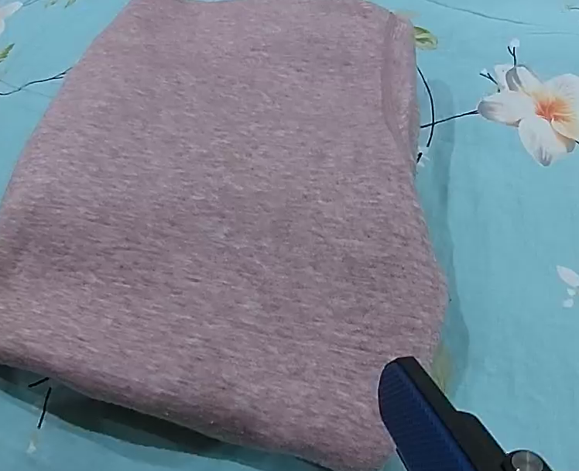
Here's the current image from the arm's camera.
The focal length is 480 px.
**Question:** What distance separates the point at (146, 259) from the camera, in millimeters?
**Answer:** 200mm.

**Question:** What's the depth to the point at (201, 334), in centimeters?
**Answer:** 18.6cm.

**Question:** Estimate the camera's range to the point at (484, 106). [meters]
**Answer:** 0.311m.

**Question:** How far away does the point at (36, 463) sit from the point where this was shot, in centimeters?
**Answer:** 17.7cm.

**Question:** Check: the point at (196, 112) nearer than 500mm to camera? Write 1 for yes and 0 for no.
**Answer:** 1

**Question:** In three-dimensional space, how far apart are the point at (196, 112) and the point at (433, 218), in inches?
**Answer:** 5.7in.

